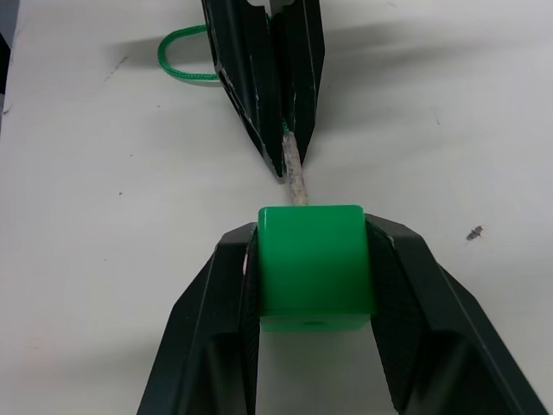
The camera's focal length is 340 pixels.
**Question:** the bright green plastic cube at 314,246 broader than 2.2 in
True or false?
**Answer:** false

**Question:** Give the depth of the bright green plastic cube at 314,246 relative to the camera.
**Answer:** ~0.081 m

